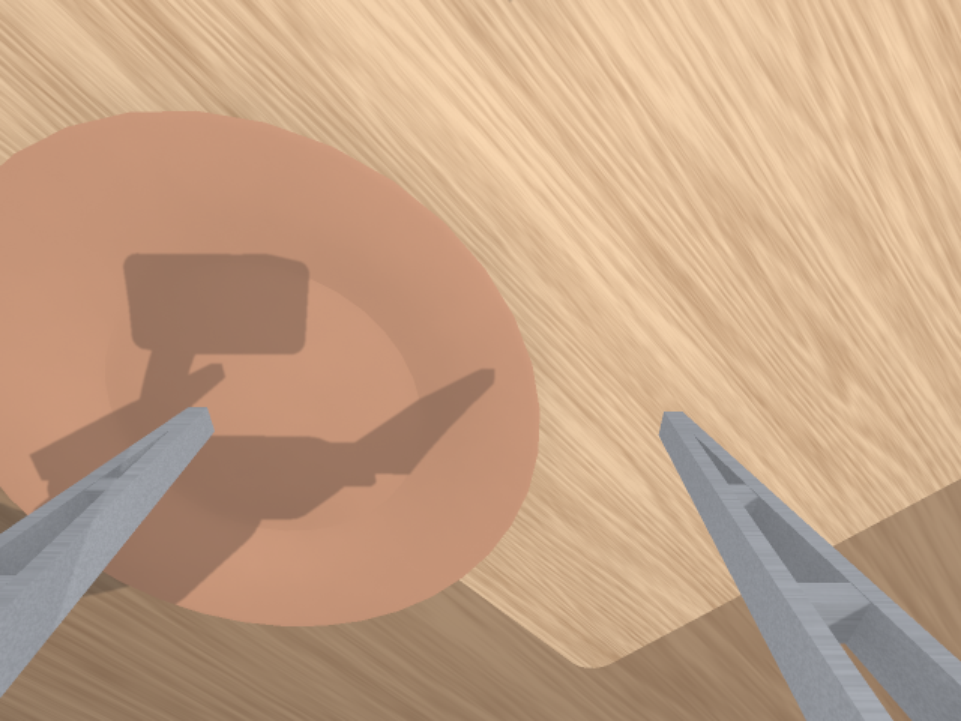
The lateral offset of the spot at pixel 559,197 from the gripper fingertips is 3.9 cm to the right.
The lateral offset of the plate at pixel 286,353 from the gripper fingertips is 7.3 cm to the left.
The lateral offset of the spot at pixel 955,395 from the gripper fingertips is 22.3 cm to the right.
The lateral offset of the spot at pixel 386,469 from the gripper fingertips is 3.5 cm to the left.
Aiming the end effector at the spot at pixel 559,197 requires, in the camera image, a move up.
